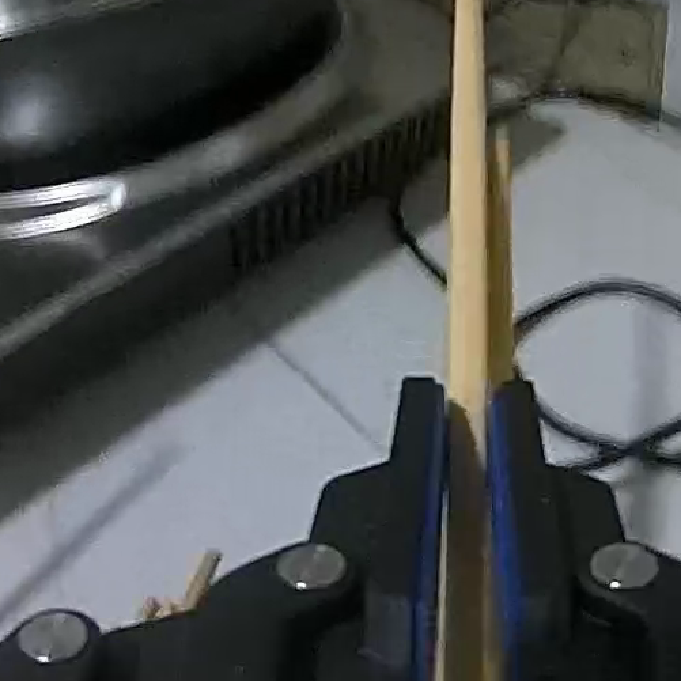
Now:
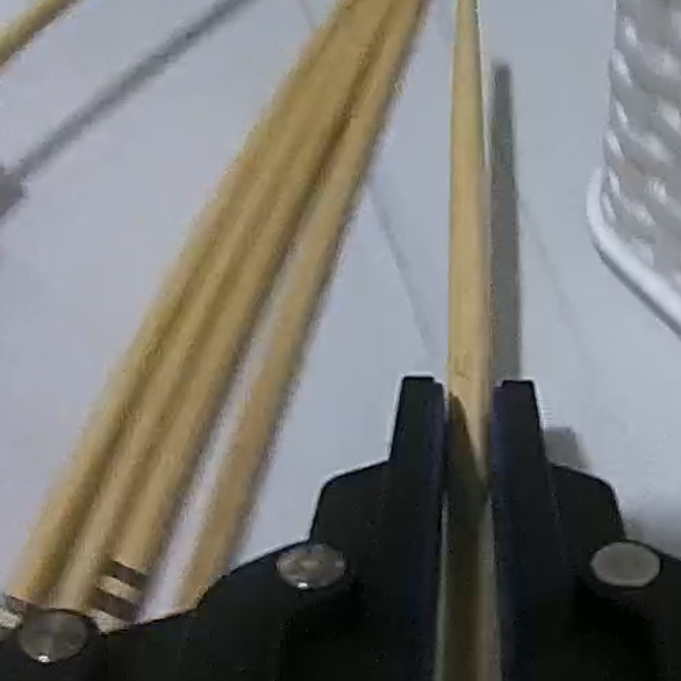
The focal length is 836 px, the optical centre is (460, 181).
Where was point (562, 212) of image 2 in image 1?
out of view
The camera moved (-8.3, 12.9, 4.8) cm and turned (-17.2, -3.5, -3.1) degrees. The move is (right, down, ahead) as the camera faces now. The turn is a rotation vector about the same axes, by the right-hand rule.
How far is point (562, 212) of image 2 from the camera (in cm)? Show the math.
Same point in image 1: out of view, so can't triangulate
Depth by eye ≈ 18.0 cm
